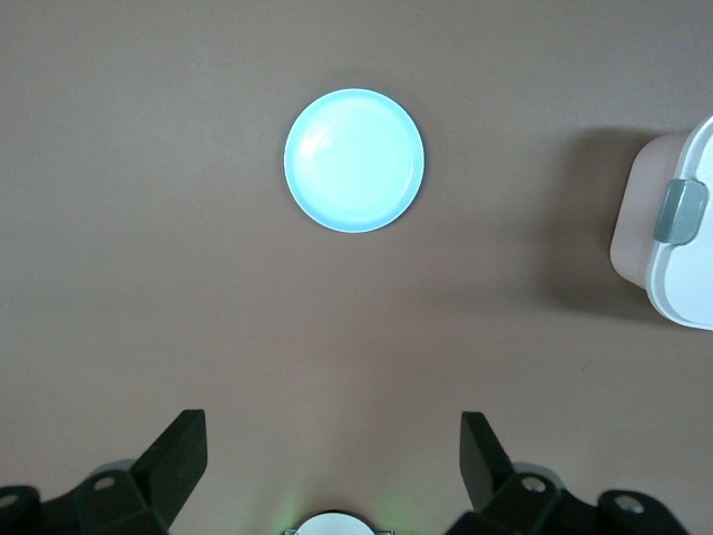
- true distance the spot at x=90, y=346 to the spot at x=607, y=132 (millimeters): 806
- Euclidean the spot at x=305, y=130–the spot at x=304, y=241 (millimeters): 149
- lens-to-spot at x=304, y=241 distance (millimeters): 613
